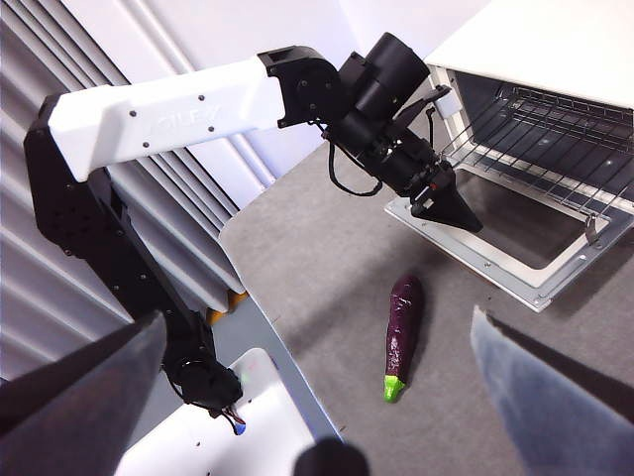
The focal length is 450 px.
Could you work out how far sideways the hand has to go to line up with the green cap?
right: 0.084 metres

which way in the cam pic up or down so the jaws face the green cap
down

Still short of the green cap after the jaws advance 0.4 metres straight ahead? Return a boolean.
false

